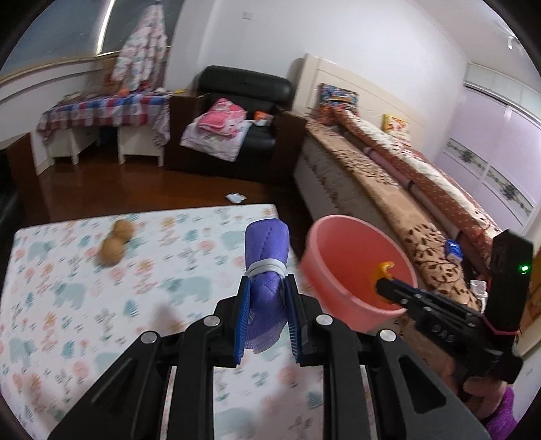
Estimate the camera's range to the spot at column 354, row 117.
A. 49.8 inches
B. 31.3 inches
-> A
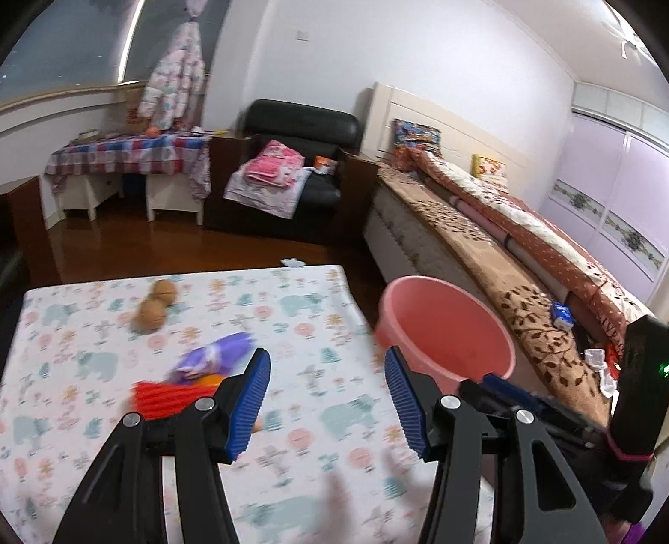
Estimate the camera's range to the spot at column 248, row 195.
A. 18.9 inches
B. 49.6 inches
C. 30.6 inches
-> B
